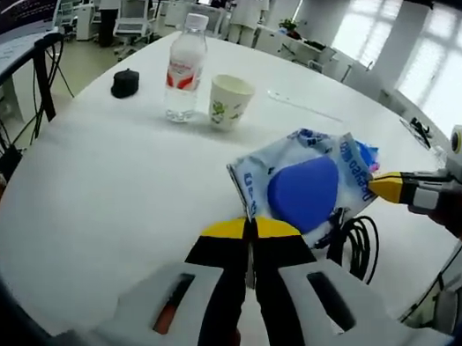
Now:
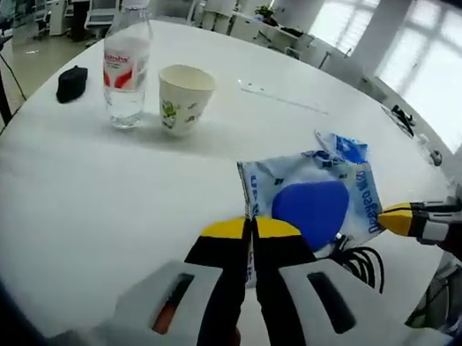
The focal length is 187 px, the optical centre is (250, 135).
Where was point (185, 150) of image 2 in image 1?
[229, 141]
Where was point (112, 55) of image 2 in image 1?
[177, 63]
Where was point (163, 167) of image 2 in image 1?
[212, 152]
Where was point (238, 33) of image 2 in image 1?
[263, 45]
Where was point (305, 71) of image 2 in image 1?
[326, 83]
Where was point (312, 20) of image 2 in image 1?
[334, 33]
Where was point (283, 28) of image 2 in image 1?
[306, 41]
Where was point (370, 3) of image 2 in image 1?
[389, 14]
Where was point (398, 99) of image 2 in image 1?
[416, 112]
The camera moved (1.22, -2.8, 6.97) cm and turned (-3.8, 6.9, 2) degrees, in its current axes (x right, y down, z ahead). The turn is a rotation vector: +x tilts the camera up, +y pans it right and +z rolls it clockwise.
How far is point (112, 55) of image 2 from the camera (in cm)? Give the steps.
In image 1: (177, 63)
Lens distortion: too large to triangulate
Depth by eye: about 14.2 cm
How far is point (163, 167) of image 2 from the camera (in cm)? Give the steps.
In image 1: (212, 152)
Lens distortion: too large to triangulate
Depth by eye: about 19.9 cm
